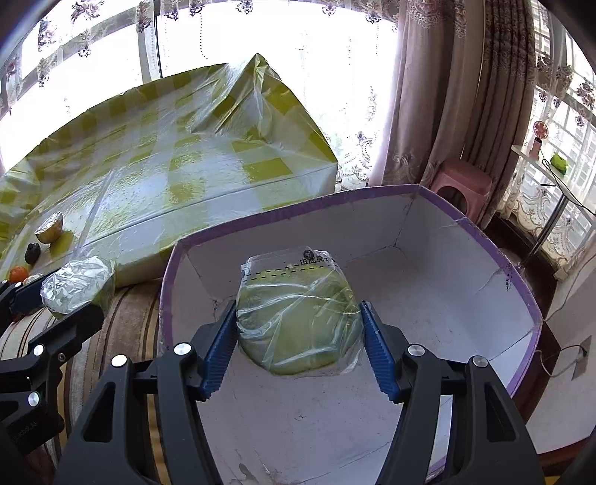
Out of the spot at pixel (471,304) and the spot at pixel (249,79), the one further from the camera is the spot at pixel (249,79).
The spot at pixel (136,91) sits 442 mm from the camera.
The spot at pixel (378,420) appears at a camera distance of 178 mm.
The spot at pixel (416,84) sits 659 mm from the camera.
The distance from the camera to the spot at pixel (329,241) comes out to 281 mm.
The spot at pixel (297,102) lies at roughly 302 mm from the camera.
